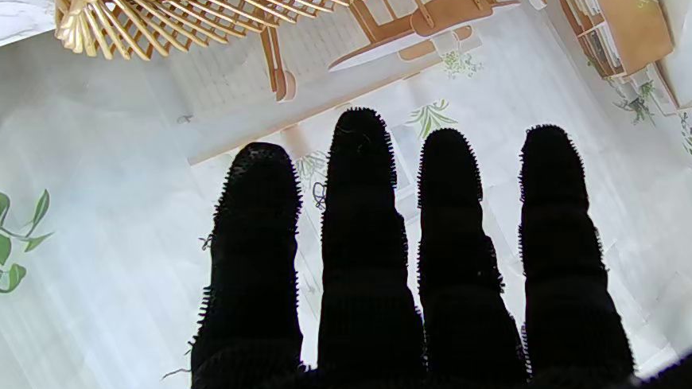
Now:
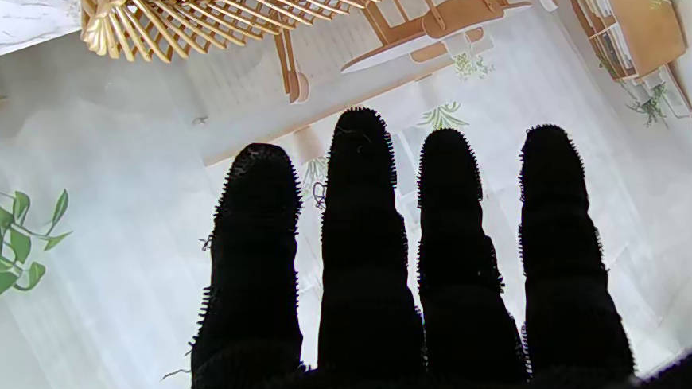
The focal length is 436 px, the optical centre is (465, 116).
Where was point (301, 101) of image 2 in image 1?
[288, 99]
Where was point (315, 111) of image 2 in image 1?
[302, 110]
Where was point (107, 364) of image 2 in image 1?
[91, 366]
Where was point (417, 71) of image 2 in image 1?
[406, 69]
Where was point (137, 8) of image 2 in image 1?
[115, 5]
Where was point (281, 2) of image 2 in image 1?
[264, 0]
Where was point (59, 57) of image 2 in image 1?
[38, 55]
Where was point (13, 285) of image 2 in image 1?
out of view
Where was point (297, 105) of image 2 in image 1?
[284, 103]
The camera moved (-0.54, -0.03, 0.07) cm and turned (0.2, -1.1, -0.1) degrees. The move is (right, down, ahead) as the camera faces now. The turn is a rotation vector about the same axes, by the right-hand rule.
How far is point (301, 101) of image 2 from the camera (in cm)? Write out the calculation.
Match in image 1: (288, 99)
Lens distortion: small
Without the rotation = (288, 99) rotated by (-0.2, 1.1, 0.1) degrees = (298, 100)
Parallax in x = 298 - 301 = -3 px, too small to triangulate
Depth by eye ~ 66.5 cm
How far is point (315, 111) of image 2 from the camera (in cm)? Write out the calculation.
Match in image 1: (302, 110)
Lens distortion: small
Without the rotation = (302, 110) rotated by (-0.2, 1.1, 0.1) degrees = (311, 111)
Parallax in x = 311 - 315 = -4 px, too small to triangulate
Depth by eye ~ 66.8 cm
